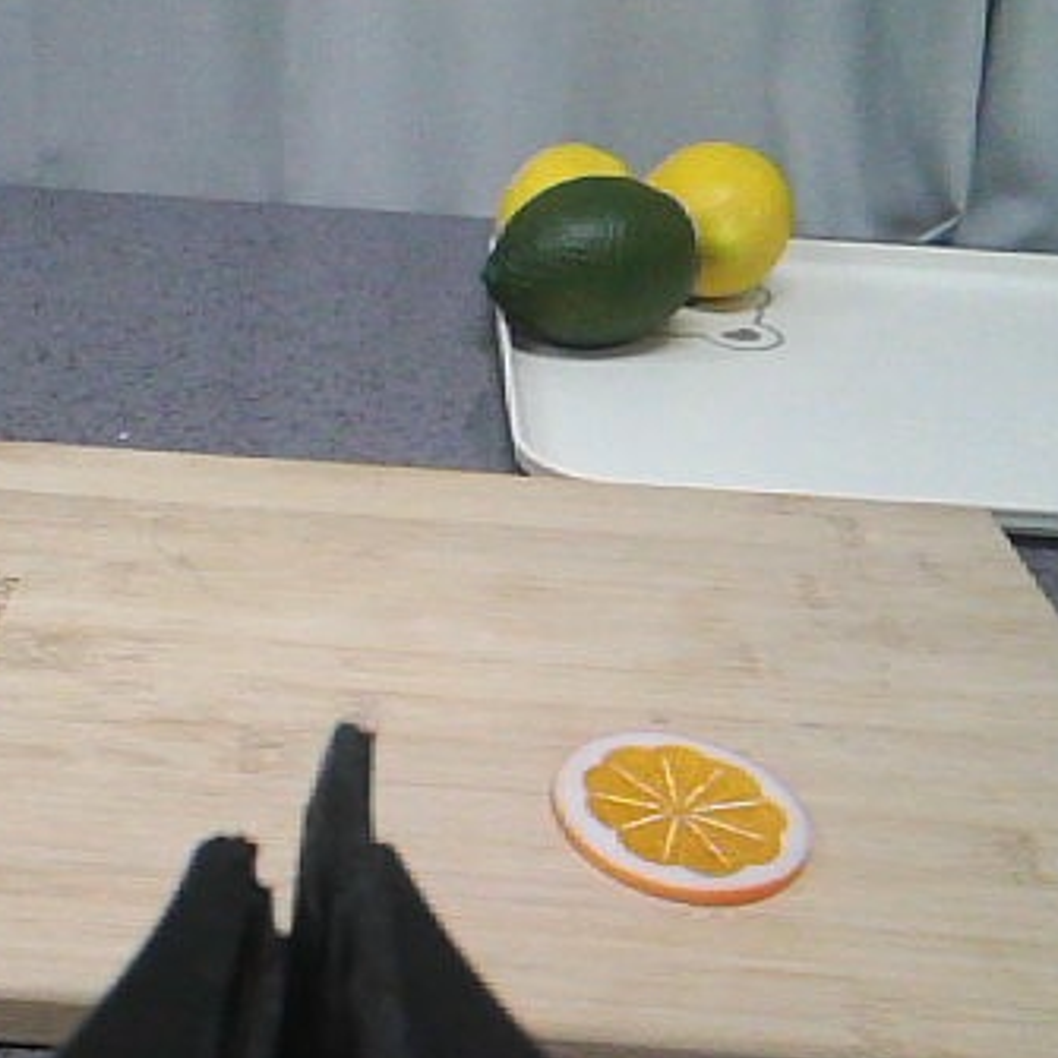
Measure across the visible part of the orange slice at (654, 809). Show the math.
Physical span ≈ 5.9 cm
Edges: (556, 777), (808, 861)
Span in pixels = sqrt((808 - 556)^2 + (861 - 777)^2) = 266 px
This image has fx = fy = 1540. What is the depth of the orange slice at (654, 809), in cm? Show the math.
Depth = focal length * physical span / span in pixels = 1540 * 5.9 / 266 = 34.2 cm
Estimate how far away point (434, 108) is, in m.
0.769
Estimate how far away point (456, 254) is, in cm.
74.2
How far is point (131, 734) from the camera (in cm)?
37.9
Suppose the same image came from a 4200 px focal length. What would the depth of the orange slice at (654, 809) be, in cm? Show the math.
Depth = focal length * physical span / span in pixels = 4200 * 5.9 / 266 = 93.2 cm
